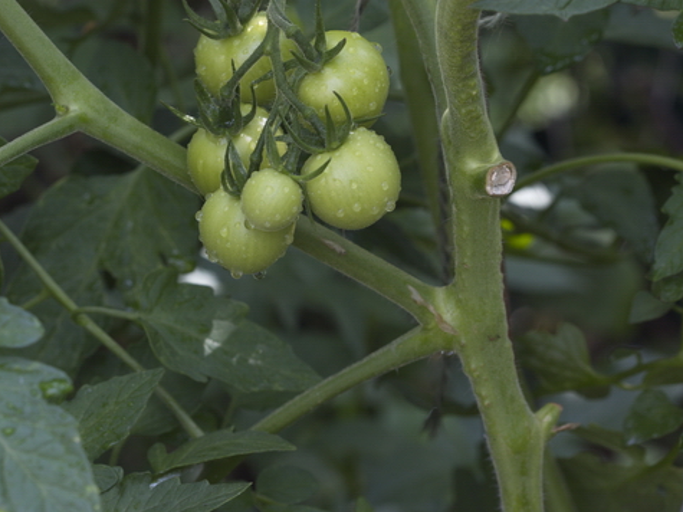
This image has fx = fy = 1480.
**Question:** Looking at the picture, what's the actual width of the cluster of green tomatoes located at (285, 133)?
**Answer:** About 3 inches.

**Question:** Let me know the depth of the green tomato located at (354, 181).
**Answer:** About 18 inches.

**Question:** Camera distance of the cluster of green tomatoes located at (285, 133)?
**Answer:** About 18 inches.

